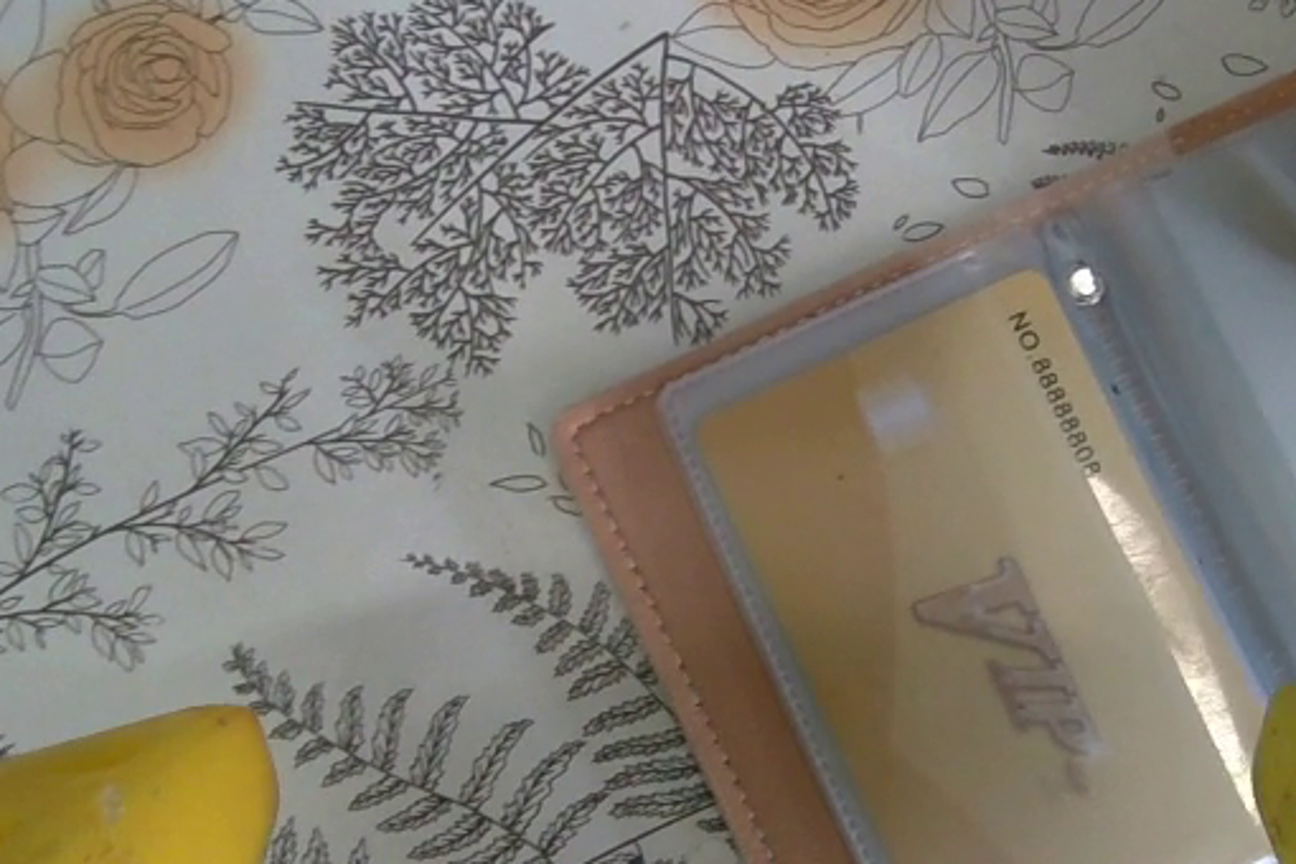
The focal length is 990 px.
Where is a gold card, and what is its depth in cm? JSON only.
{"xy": [1020, 661], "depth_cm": 13.3}
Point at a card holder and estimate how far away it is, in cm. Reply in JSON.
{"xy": [979, 540], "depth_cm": 13.4}
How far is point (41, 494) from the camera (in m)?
0.144
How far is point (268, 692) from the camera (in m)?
0.141
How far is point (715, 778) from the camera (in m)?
0.138
